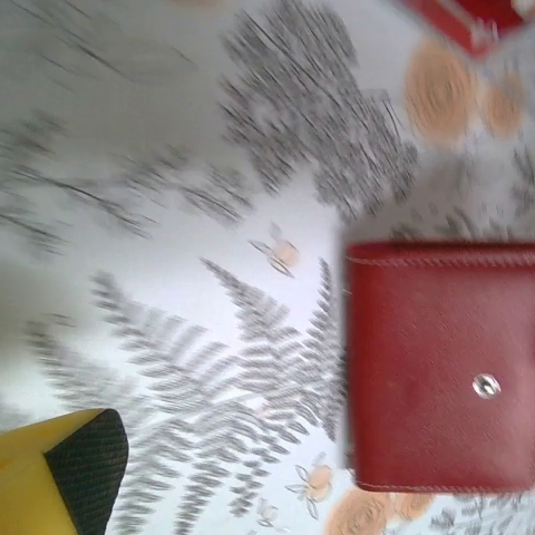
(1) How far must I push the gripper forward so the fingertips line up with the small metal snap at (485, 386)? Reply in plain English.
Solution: 0.057 metres ahead.
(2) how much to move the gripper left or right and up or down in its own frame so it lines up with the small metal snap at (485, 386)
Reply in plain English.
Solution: It's 0.057 metres to the right and 0.039 metres down.
